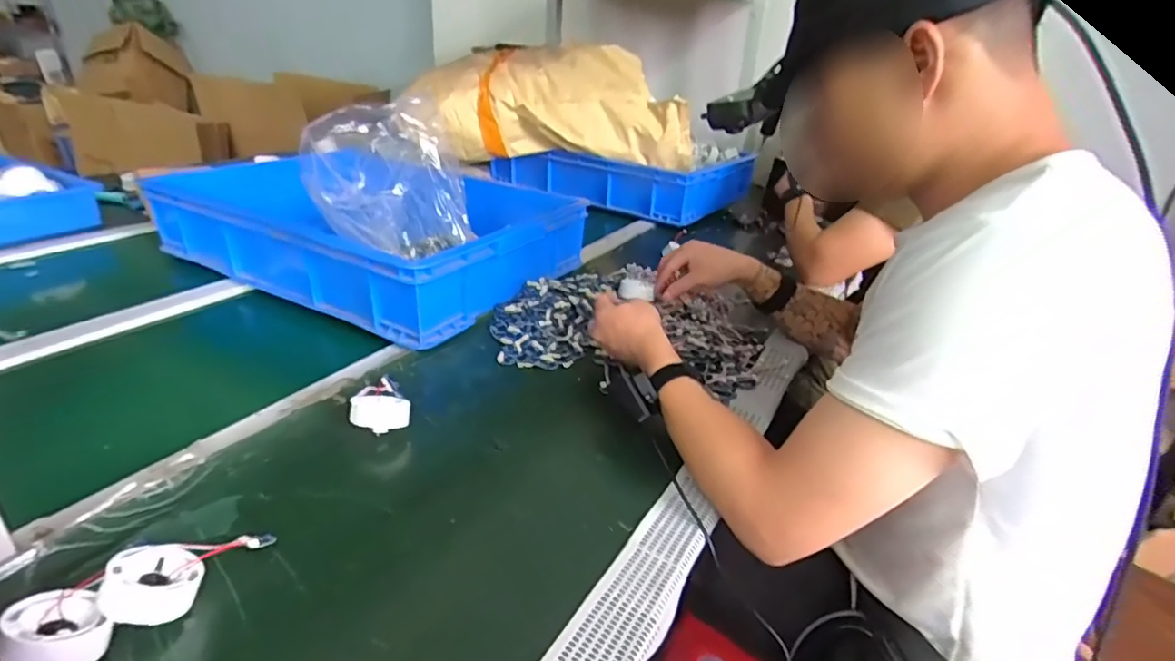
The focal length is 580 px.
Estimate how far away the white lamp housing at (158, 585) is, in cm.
39.8
